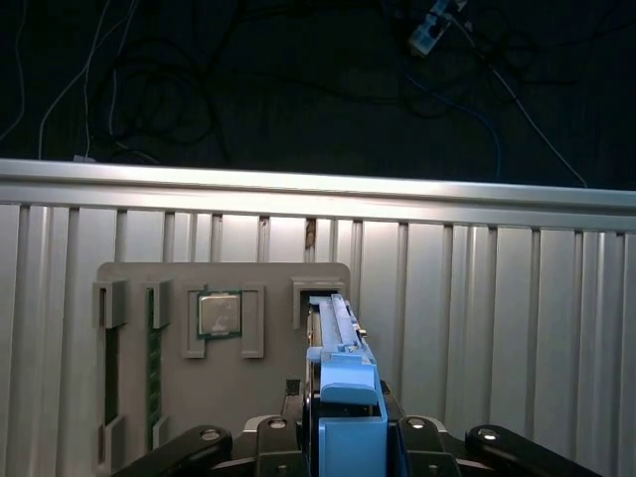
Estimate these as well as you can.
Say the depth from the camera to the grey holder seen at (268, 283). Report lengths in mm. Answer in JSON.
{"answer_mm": 327}

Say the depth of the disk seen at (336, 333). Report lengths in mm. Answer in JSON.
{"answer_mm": 169}

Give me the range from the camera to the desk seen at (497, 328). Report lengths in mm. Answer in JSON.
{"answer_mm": 343}

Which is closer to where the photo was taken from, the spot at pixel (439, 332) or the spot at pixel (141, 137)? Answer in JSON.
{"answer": "spot at pixel (439, 332)"}

